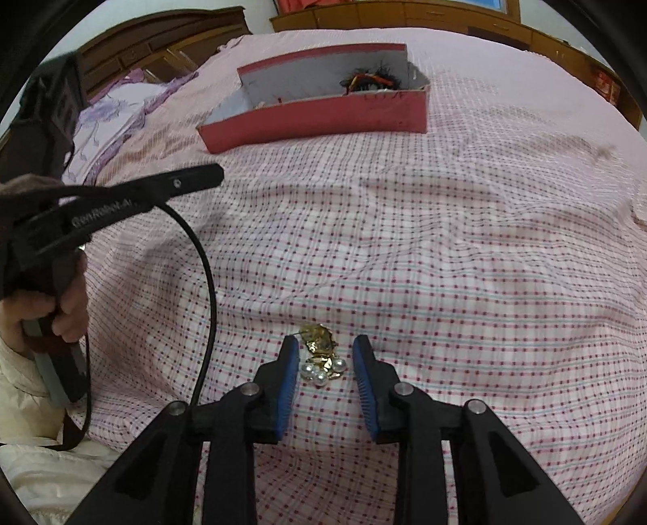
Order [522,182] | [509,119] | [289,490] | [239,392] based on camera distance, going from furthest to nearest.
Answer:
[509,119] > [522,182] > [289,490] > [239,392]

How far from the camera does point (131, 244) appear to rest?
206mm

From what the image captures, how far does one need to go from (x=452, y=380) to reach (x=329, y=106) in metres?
0.249

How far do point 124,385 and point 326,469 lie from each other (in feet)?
0.562

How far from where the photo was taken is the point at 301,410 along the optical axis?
4.32 inches

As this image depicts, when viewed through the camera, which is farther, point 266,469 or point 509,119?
point 509,119

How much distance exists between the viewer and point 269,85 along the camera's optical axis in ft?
1.004

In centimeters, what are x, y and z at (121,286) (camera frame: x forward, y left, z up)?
(18.1, 19.5, -0.5)

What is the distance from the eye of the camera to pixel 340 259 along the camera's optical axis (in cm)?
14.4

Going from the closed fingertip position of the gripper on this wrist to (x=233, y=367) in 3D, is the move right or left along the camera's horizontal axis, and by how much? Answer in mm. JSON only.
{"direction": "left", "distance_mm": 52}

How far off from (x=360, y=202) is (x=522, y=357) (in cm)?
13.9

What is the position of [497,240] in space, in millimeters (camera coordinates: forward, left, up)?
(128, -110, 26)

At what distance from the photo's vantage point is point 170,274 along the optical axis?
164mm

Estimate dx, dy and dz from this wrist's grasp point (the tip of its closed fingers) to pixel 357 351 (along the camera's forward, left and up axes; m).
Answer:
(-0.023, -0.013, 0.005)

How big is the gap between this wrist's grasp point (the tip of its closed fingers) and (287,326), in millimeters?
24

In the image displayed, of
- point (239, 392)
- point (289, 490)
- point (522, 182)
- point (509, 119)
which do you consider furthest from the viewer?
point (509, 119)

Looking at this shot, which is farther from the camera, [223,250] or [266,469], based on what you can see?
[223,250]

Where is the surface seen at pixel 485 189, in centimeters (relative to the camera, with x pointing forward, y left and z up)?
(14.4, -11.6, 6.6)

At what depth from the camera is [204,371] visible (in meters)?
0.129

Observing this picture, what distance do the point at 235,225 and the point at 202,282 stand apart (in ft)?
0.167

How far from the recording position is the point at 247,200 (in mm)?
187

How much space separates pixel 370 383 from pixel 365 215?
109 mm

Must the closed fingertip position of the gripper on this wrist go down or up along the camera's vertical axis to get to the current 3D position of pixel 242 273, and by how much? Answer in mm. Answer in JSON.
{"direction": "up", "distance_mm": 41}

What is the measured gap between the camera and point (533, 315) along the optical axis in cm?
9.6

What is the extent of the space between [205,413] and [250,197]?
0.165m

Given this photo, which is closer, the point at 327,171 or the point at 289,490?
the point at 289,490

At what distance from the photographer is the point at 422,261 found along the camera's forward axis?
129 mm
